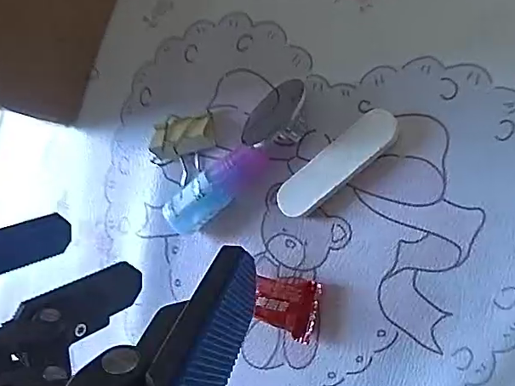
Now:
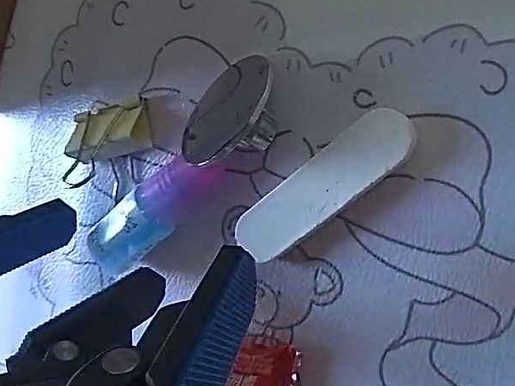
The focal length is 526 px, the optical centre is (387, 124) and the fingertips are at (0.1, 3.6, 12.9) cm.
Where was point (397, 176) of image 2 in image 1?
[387, 155]
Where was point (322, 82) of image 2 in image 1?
[337, 96]
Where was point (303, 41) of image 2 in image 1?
[324, 70]
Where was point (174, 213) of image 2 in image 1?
[233, 186]
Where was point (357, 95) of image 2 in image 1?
[360, 104]
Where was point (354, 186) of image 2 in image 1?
[357, 163]
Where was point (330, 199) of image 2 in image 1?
[341, 173]
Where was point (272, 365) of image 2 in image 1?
[300, 295]
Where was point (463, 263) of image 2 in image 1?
[433, 212]
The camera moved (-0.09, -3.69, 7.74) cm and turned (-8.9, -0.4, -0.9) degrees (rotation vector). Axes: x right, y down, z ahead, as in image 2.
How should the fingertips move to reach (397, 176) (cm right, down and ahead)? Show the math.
In image 1: (387, 155)
Lens distortion: small
Without the rotation = (387, 155) rotated by (8.9, 0.4, 0.9) degrees = (391, 73)
Parallax in y = 73 − 176 = -103 px
Pixels from centre = 73 − 124 = -51 px
Depth = (focal length × move down − pixels from centre × move ahead) ÷ parallax = (526 × (-3.69) − (-51) × 7.74) ÷ (-103) = (-1940.94 − (-394.74)) ÷ (-103) = -1546.2 ÷ (-103) = 15.0 cm
Right of the camera = (x − centre x) × depth ÷ focal length = (397 − 387) × 15.0 ÷ 526 = 0.3 cm
Down from the camera = (y − centre y) × depth ÷ focal length = (176 − 124) × 15.0 ÷ 526 = 1.5 cm
From the fingertips = (right, down, depth) − fingertips = (0.3, 1.5, 15.0) − (0.1, 3.6, 12.9) = (0.2, -2.1, 2.1) cm
Between the fingers? no
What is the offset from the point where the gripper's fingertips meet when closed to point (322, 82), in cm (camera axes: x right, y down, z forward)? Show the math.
In image 1: (337, 96)
Lens distortion: small
Without the rotation = (337, 96) rotated by (8.9, 0.4, 0.9) degrees = (341, 12)
Parallax in y = 12 − 82 = -70 px
Pixels from centre = 12 − 124 = -112 px
Depth = (focal length × move down − pixels from centre × move ahead) ÷ parallax = (526 × (-3.69) − (-112) × 7.74) ÷ (-70) = (-1940.94 − (-866.88)) ÷ (-70) = -1074.06 ÷ (-70) = 15.3 cm
Right of the camera = (x − centre x) × depth ÷ focal length = (322 − 387) × 15.3 ÷ 526 = -1.9 cm
Down from the camera = (y − centre y) × depth ÷ focal length = (82 − 124) × 15.3 ÷ 526 = -1.2 cm
From the fingertips = (right, down, depth) − fingertips = (-1.9, -1.2, 15.3) − (0.1, 3.6, 12.9) = (-2.0, -4.8, 2.4) cm
Between the fingers? no
